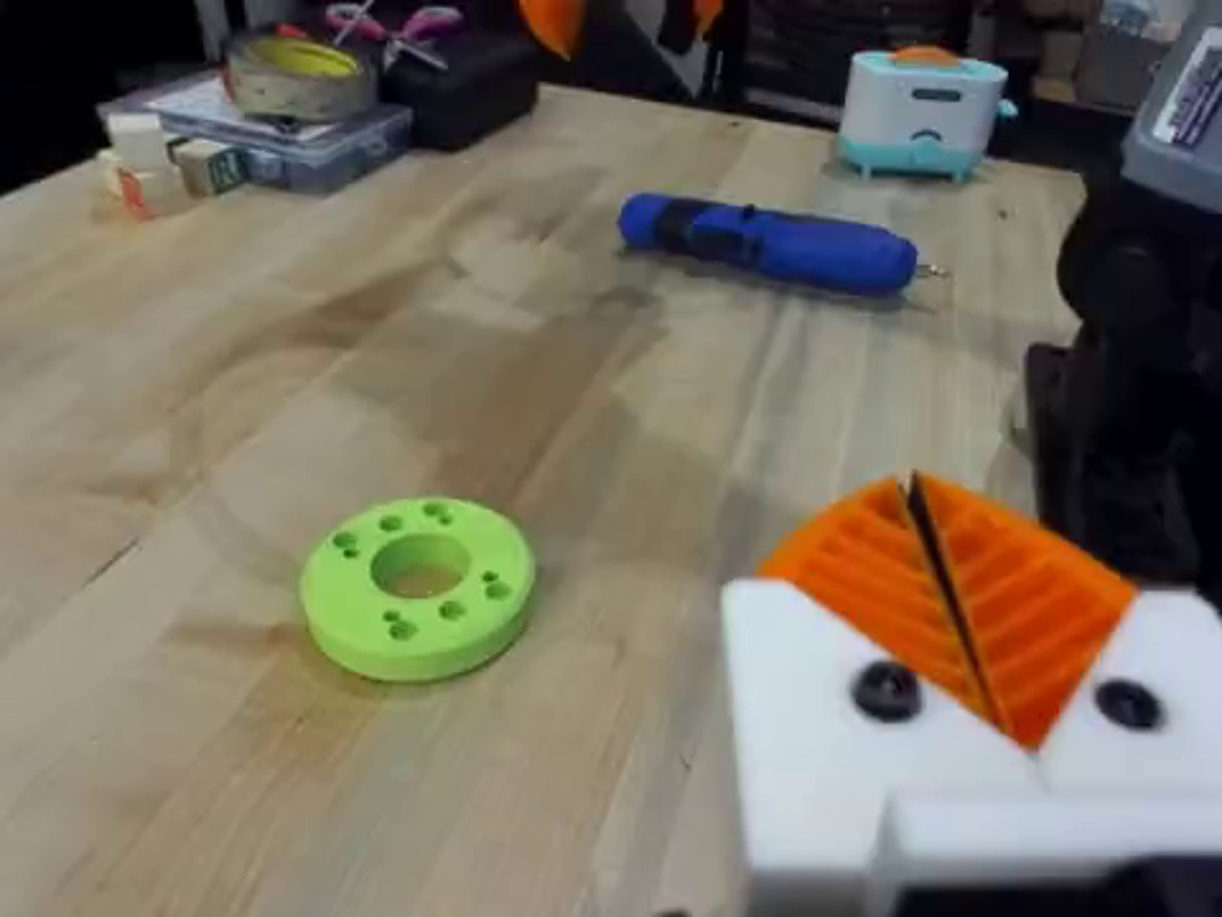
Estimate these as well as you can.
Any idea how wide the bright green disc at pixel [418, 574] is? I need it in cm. 8.6 centimetres
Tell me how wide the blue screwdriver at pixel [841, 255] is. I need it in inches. 1.7 inches
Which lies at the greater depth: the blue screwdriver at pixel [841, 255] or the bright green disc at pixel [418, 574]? The blue screwdriver
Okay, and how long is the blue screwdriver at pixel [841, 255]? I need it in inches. 9.3 inches
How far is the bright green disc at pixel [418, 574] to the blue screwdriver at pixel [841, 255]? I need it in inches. 14.4 inches
